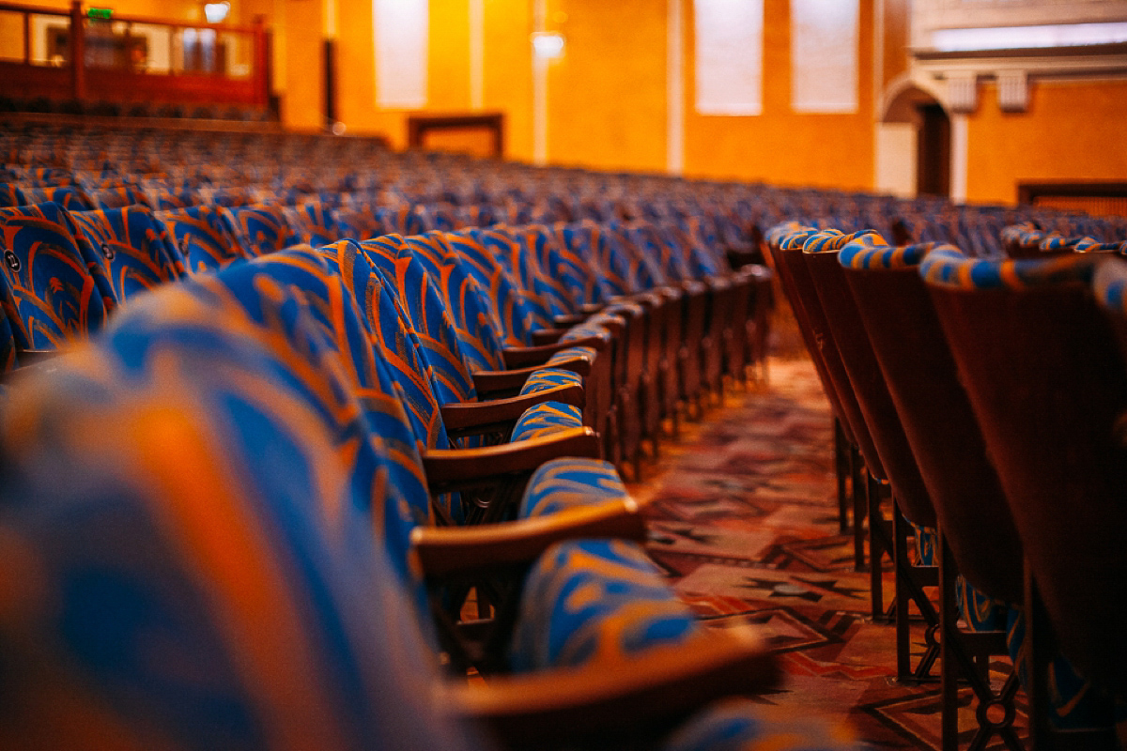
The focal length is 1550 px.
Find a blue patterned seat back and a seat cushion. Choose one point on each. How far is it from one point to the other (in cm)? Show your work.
Blue patterned seat back: at (345, 386), depth ≈ 200.2 cm
Seat cushion: at (595, 607), depth ≈ 202.1 cm
Offset across the image ≈ 43.4 cm
Depth offset = 202.1 - 200.2 = 1.9 cm
Straight-line distance = √(offset across the image² + depth offset²) = √(43.4² + 1.9²) = 43.4 cm
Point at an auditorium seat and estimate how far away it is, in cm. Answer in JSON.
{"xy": [884, 442], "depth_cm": 308.3}
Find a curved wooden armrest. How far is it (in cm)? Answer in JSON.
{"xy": [522, 537], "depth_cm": 221.6}
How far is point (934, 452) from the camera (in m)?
2.643
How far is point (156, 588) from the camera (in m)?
1.534
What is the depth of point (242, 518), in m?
1.583
